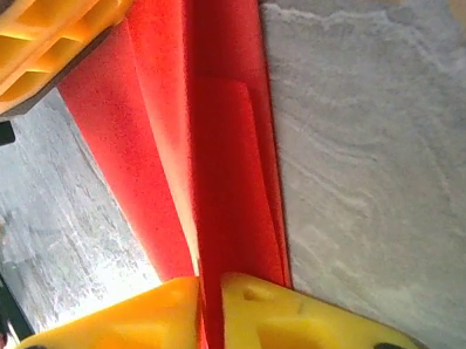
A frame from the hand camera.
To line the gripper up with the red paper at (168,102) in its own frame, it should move 1.0cm to the left and 3.3cm up.
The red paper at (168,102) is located 4.2cm from the end effector's fingertips.
